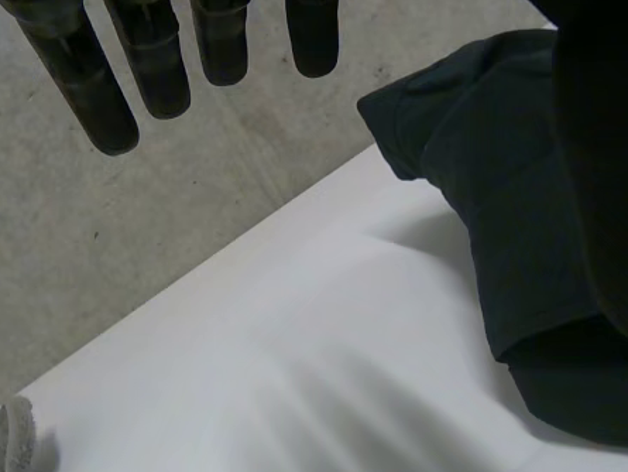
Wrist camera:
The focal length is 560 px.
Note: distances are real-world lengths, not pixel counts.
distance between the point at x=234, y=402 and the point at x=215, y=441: 1.3 inches
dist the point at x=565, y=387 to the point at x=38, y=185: 23.4 inches
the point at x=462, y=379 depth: 10.5 inches
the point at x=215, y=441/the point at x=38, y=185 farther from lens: The point at x=38, y=185
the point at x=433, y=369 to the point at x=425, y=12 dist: 24.4 inches
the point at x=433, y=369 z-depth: 11.2 inches
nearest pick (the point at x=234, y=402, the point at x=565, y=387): The point at x=565, y=387
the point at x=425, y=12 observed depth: 30.3 inches
